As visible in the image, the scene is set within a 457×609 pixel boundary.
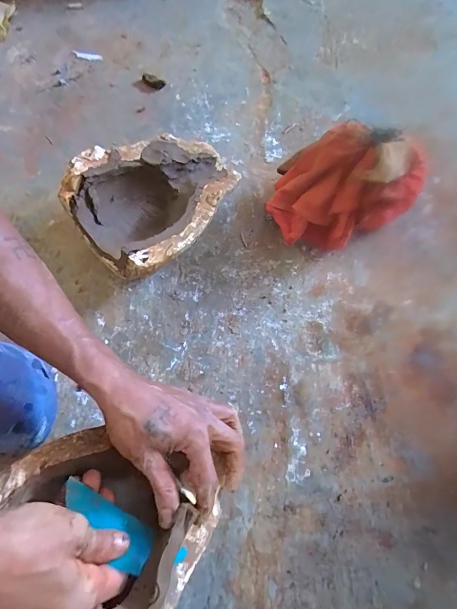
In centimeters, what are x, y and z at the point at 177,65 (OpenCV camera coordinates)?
(-10.1, -47.2, 69.4)

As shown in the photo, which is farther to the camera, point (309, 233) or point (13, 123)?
point (13, 123)

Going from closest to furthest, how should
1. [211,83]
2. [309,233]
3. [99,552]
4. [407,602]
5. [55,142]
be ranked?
[99,552], [407,602], [309,233], [55,142], [211,83]

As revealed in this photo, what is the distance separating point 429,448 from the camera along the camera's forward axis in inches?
16.75

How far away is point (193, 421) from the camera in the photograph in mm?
320

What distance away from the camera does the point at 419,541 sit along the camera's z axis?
1.281 ft

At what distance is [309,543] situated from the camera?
0.39m

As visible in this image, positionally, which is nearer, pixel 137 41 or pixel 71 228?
pixel 71 228

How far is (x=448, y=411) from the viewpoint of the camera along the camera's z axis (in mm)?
441

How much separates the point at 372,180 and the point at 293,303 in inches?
7.35

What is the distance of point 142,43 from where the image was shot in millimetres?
716

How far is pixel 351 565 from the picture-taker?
382 mm

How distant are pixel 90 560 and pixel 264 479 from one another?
0.20m

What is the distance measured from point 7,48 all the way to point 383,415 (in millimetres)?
925

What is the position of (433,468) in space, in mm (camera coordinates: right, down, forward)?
(243, 195, 417)

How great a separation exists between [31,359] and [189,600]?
0.32 m

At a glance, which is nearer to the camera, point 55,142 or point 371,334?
point 371,334

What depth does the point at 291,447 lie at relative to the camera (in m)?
0.42

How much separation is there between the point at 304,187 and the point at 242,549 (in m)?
0.45

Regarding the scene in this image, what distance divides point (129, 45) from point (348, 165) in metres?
0.58

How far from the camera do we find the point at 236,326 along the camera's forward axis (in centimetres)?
48.3

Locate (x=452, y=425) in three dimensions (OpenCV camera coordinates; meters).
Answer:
(0.277, 0.149, 0.435)

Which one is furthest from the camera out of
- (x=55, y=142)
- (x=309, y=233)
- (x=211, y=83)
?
(x=211, y=83)
